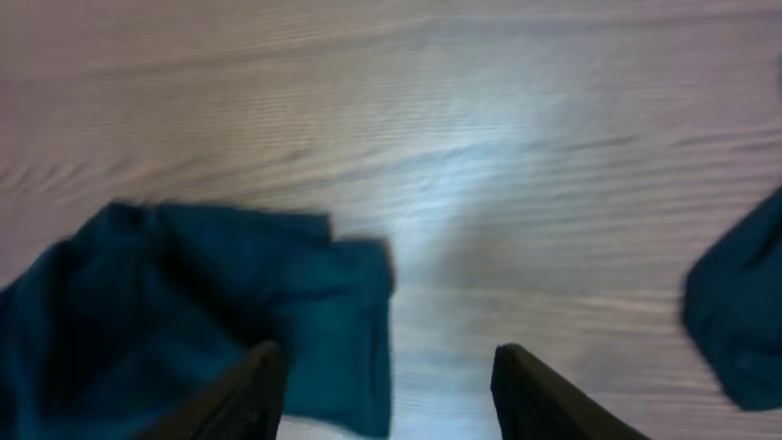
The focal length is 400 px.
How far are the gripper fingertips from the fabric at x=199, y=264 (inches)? That's about 12.5 inches.
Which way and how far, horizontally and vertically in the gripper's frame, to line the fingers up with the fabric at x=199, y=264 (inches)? It's 6.8 inches to the left and 4.6 inches down.
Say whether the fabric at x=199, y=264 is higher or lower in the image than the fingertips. The fabric at x=199, y=264 is higher in the image.
